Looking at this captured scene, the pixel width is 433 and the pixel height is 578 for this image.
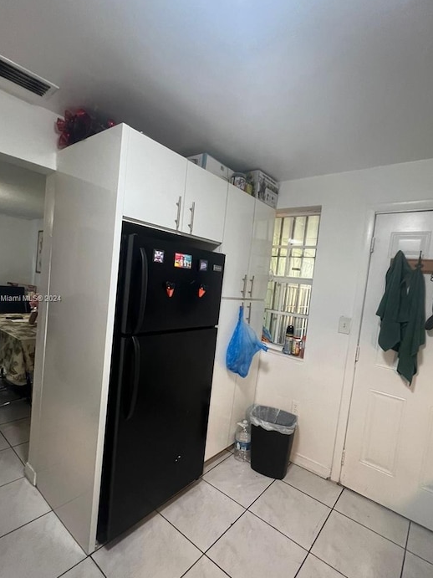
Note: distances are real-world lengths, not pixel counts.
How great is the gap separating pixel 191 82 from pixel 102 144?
0.52 m

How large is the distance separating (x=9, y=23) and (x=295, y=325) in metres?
2.45

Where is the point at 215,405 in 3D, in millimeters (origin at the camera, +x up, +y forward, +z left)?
(-872, 2018, 8)

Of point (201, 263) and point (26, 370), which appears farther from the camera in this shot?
point (26, 370)

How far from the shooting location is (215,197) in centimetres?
178

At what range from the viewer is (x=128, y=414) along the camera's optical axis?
135cm

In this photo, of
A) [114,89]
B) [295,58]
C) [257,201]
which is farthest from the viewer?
[257,201]

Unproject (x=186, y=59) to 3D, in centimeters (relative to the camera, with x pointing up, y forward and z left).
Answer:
(98, 123, 13)

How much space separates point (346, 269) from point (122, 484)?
78.7 inches

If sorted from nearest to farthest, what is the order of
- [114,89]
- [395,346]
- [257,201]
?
[114,89] < [395,346] < [257,201]

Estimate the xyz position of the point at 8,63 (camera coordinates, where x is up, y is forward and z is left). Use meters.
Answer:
(1.03, 1.32, 0.95)

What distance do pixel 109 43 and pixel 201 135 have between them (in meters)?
0.72

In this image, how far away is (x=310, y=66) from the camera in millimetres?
1184

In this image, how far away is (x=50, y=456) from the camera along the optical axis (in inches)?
64.9

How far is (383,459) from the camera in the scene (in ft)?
6.19

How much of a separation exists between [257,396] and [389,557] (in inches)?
49.8

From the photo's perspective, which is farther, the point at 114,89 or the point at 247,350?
the point at 247,350

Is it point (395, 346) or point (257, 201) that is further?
point (257, 201)

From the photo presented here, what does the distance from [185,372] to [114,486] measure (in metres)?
0.65

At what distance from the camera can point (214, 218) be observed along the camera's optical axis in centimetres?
179

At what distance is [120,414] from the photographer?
134cm

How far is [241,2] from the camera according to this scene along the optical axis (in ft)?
3.12

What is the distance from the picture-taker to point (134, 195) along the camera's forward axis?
132 cm
